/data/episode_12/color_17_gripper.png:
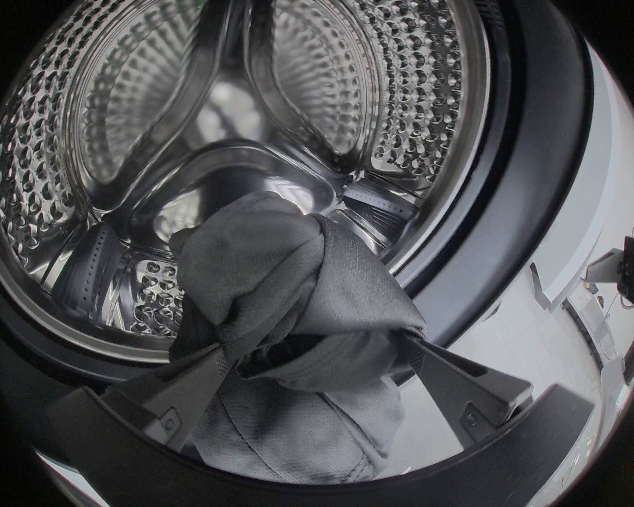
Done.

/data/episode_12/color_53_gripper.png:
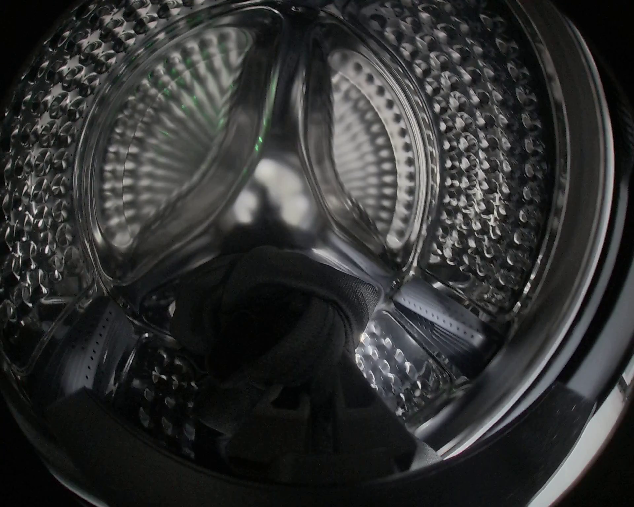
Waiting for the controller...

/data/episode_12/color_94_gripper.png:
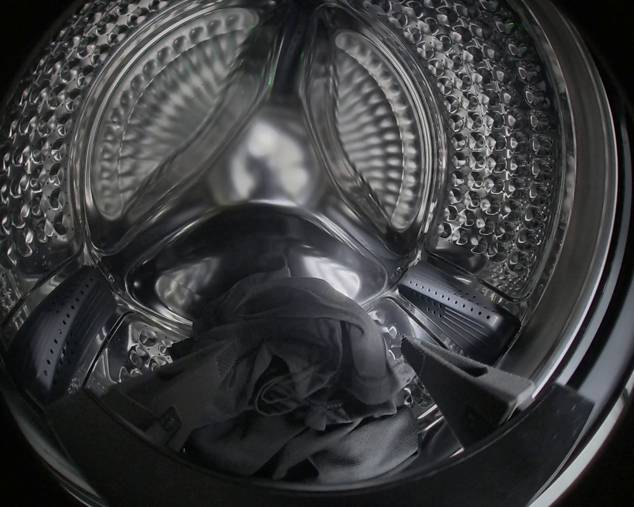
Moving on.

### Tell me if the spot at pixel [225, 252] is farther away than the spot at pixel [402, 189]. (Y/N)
N

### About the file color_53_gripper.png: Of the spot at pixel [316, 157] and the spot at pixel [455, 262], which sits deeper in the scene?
the spot at pixel [455, 262]

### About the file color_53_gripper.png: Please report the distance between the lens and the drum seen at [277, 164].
0.143m

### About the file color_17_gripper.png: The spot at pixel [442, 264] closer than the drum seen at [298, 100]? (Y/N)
Y

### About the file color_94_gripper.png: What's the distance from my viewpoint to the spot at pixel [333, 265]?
0.232m

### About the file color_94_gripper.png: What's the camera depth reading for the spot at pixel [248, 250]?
0.183m

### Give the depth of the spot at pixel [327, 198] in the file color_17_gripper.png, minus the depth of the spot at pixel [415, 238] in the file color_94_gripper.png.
0.088m

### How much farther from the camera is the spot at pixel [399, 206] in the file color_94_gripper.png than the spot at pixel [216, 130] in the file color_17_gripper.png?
0.071m

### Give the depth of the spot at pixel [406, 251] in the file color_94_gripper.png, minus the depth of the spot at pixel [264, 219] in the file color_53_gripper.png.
0.104m

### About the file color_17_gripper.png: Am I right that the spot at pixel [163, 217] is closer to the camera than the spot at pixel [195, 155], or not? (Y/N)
N

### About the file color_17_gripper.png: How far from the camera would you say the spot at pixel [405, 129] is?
0.220m

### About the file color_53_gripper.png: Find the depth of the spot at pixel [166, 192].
0.128m

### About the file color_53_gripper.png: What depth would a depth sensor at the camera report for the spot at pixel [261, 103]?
0.119m

